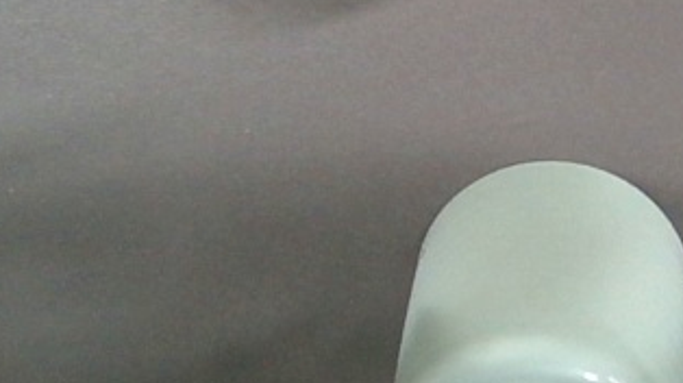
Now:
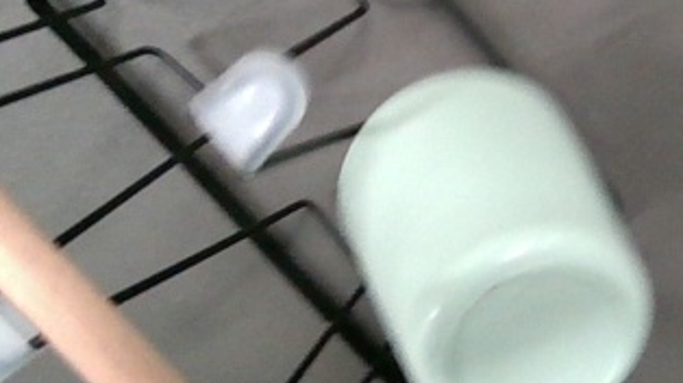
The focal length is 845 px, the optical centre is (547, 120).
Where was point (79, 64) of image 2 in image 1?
out of view
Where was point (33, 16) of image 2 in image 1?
out of view
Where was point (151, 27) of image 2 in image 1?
out of view
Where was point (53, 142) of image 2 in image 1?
out of view
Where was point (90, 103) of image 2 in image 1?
out of view
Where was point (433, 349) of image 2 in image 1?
moved
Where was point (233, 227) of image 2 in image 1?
out of view
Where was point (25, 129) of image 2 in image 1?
out of view
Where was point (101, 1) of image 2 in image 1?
out of view
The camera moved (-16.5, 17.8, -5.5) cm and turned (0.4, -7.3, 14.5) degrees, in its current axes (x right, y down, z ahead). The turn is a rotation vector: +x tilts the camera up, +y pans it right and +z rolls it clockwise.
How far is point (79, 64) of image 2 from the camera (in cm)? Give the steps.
In image 1: out of view, so can't triangulate
Estimated depth ≈ 35.0 cm
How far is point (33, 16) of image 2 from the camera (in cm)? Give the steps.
In image 1: out of view, so can't triangulate
Estimated depth ≈ 34.6 cm
